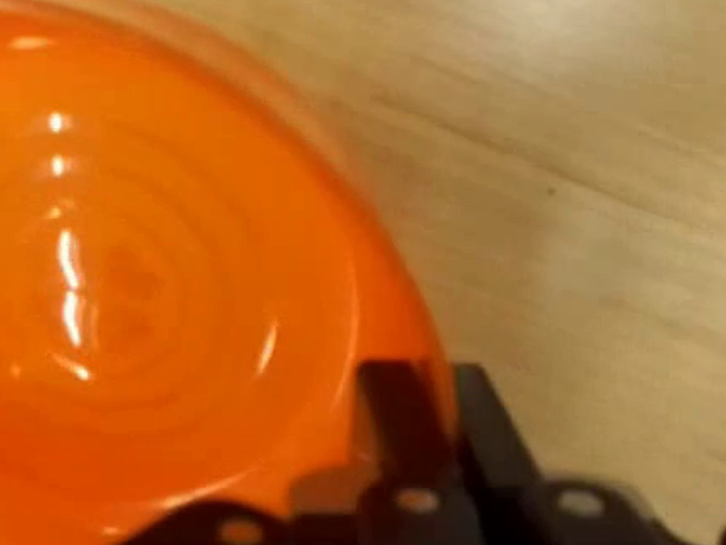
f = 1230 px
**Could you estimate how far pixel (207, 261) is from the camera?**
Approximately 18.3 centimetres

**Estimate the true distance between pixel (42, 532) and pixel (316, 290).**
Approximately 6.2 centimetres

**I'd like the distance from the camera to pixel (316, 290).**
Approximately 18.3 centimetres

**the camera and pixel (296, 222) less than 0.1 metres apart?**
No

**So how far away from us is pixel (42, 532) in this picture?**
Approximately 19.6 centimetres

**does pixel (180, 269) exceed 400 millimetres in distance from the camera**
No

